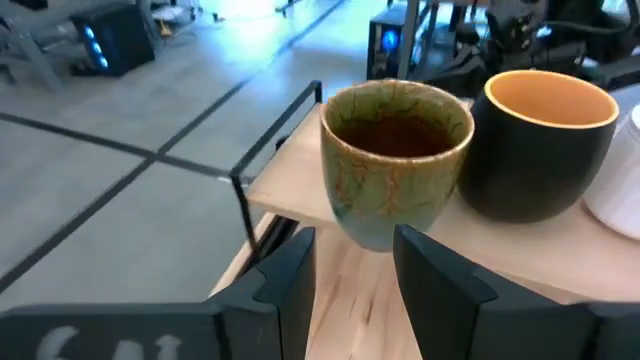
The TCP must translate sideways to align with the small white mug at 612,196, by twenty-two centimetres to the right.
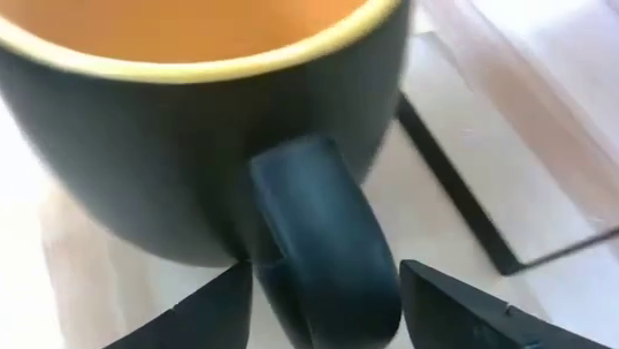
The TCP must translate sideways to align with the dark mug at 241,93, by two centimetres to the left.
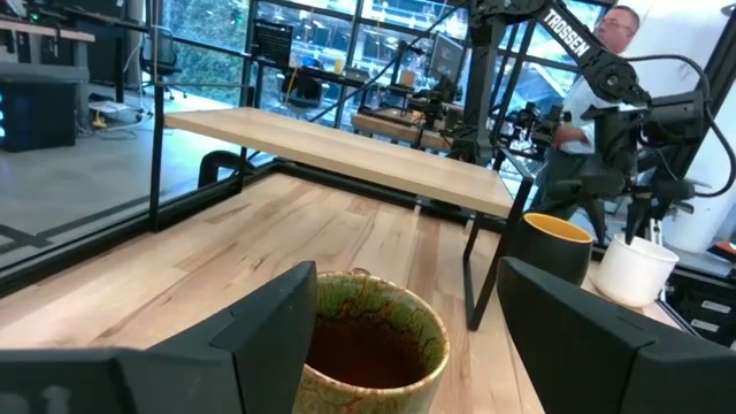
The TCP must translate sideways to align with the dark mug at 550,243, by twenty-one centimetres to the right.
